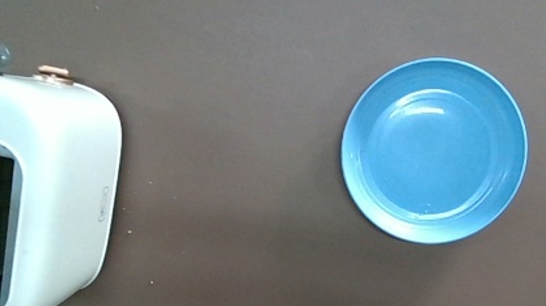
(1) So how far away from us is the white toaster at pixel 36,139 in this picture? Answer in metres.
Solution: Around 0.40 m.
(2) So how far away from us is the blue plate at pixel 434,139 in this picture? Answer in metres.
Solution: Around 0.55 m.
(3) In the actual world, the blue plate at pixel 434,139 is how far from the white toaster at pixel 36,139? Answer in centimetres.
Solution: Around 39 cm.
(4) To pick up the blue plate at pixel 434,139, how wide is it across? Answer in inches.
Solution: Around 8 in.
